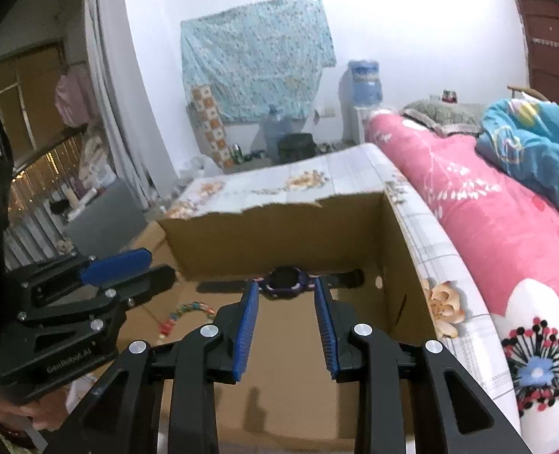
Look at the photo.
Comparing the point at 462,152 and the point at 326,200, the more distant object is the point at 462,152.
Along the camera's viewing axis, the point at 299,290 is 278 millimeters out.
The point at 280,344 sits 231 millimeters from the camera.
